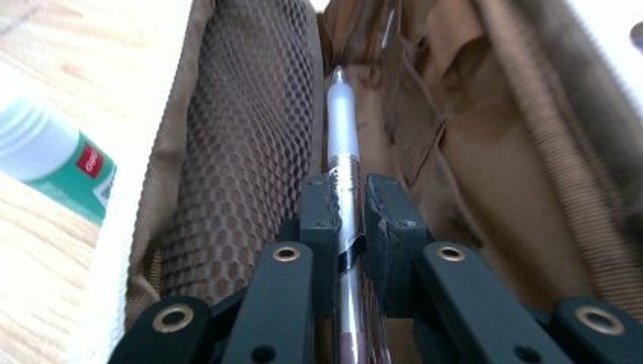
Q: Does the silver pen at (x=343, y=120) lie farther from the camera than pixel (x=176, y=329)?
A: Yes.
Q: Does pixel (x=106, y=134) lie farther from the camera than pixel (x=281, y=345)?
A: Yes.
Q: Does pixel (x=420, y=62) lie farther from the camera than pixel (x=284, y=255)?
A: Yes.
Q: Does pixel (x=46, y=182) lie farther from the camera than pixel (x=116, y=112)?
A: No.
